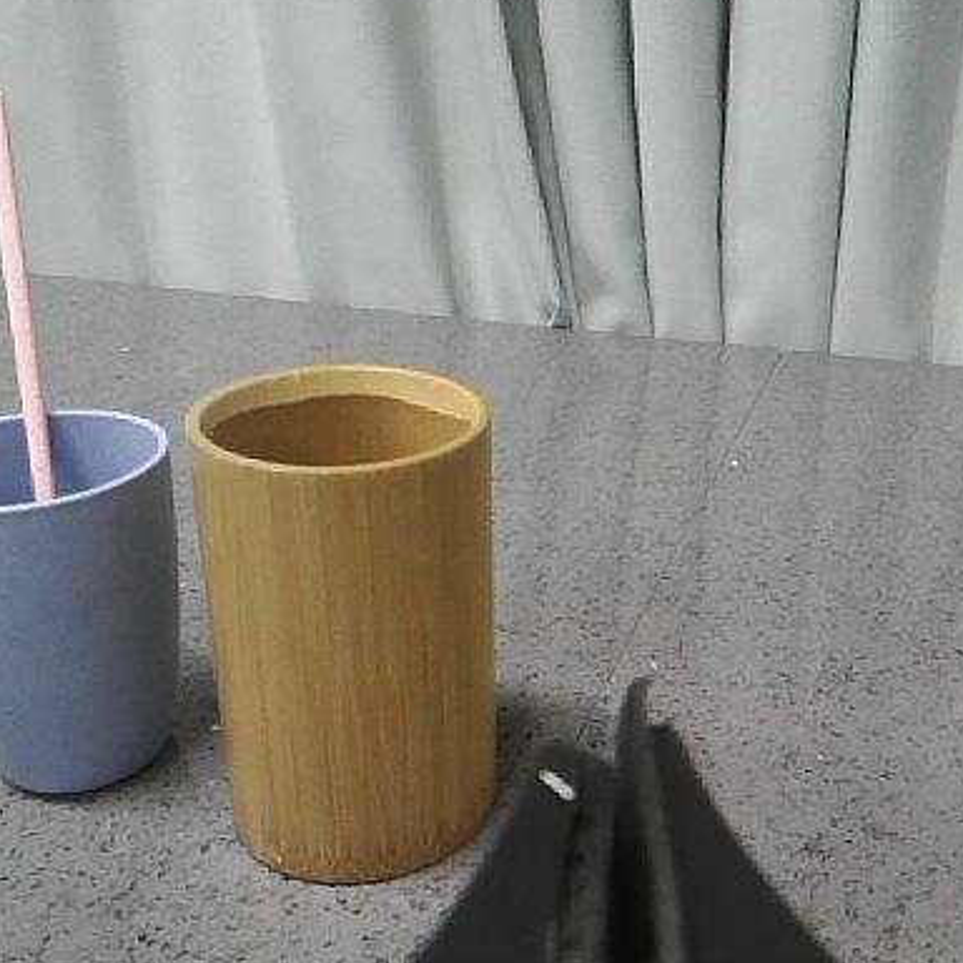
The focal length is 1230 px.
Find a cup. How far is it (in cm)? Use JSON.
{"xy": [46, 598], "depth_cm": 35.2}
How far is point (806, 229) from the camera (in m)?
0.783
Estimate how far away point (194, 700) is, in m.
0.440
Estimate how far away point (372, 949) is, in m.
0.333
